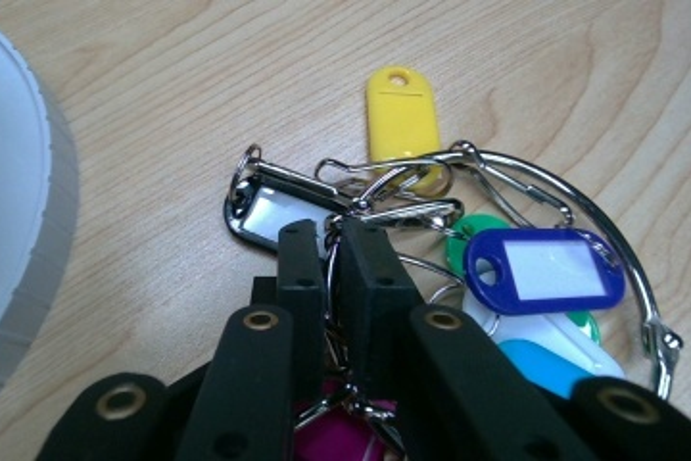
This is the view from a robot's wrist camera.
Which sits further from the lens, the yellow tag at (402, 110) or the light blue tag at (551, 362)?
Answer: yellow tag
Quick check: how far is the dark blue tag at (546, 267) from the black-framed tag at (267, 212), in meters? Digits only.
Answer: 0.073
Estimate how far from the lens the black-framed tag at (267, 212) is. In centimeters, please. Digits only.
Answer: 11.8
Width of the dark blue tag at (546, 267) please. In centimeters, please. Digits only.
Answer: 2.1
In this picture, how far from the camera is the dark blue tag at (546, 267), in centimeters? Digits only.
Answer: 10.2
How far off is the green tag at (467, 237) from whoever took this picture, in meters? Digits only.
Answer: 0.113
